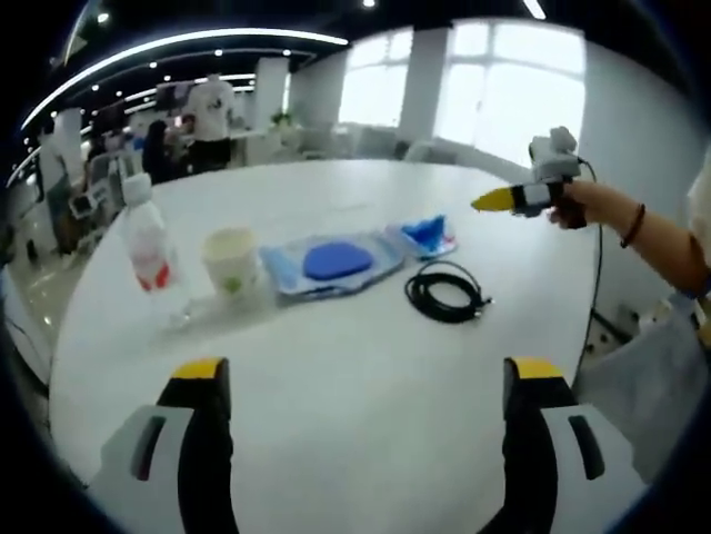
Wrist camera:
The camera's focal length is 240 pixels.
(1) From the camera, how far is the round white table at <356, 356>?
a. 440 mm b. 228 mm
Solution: b.
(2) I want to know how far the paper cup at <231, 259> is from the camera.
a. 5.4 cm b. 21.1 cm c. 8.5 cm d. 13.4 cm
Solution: b.
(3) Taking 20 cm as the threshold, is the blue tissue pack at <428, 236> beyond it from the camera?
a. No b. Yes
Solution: b.
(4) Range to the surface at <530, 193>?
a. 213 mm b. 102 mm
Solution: a.
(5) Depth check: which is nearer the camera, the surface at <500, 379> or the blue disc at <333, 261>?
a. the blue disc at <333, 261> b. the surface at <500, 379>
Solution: b.
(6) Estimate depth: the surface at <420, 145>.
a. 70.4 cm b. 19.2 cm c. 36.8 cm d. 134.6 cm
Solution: d.
